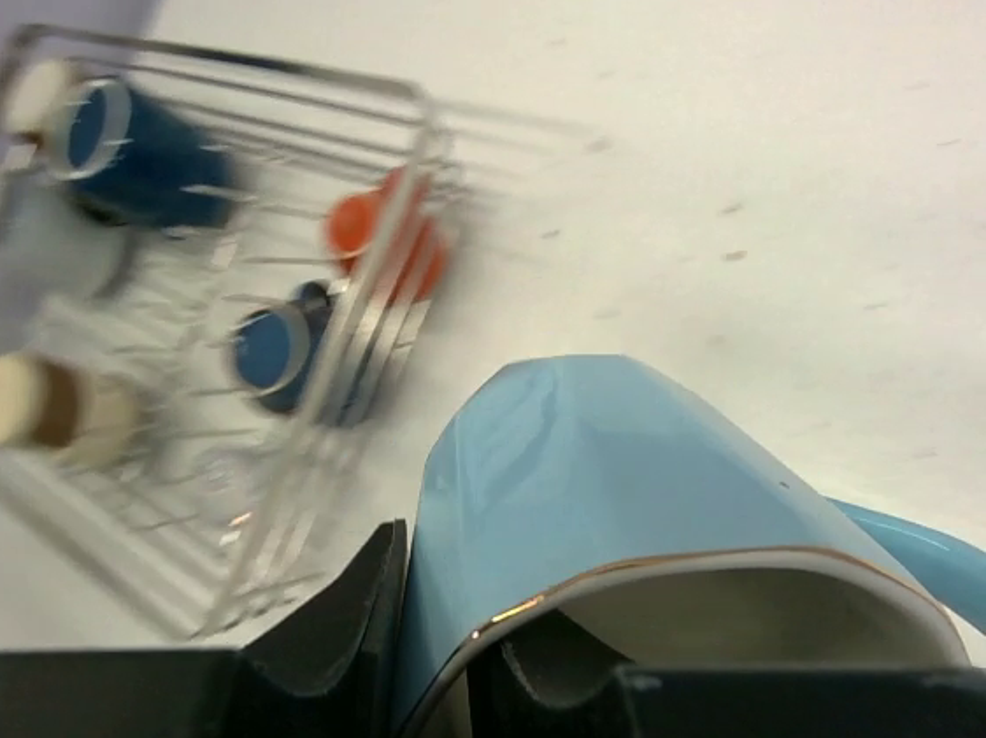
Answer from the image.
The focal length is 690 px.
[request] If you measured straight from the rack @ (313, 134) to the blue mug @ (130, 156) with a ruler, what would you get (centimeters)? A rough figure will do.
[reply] 12 centimeters
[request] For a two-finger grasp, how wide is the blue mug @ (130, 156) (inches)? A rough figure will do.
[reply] 3 inches
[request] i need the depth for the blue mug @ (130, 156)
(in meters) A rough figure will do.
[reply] 0.44 meters
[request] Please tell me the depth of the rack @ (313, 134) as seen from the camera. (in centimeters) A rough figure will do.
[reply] 49 centimeters
